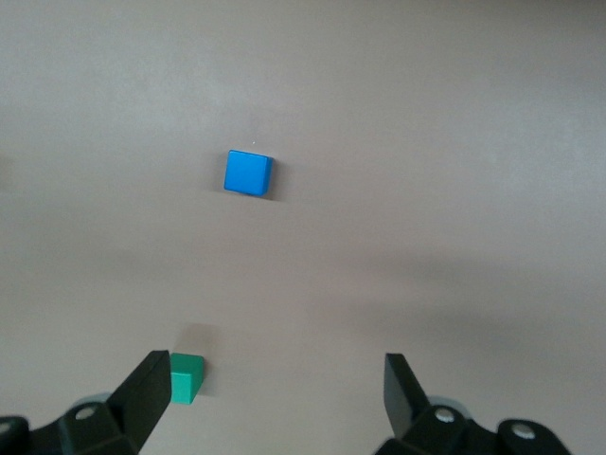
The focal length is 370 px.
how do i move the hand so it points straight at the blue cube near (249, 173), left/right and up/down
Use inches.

left 2.2 inches / up 3.7 inches

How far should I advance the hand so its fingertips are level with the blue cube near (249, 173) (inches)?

12.2 inches

